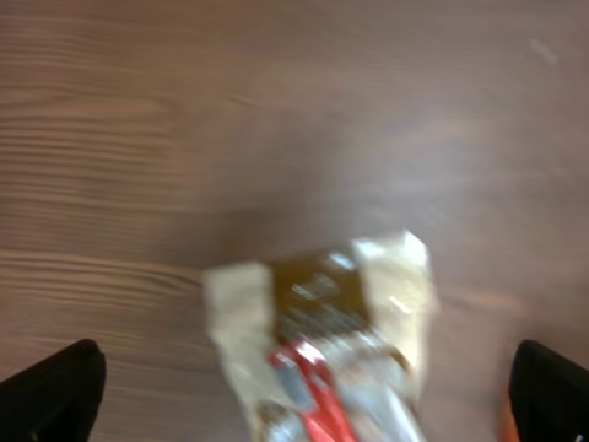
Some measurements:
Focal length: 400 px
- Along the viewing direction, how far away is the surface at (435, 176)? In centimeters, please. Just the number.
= 28.4
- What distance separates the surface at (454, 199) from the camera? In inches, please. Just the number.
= 11.2
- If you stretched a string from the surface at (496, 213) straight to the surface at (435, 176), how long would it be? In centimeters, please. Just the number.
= 5.1
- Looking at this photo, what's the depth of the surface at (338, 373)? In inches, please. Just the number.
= 10.4
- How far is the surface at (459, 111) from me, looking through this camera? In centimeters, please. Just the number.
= 28.2
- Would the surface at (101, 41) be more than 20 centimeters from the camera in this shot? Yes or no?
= yes
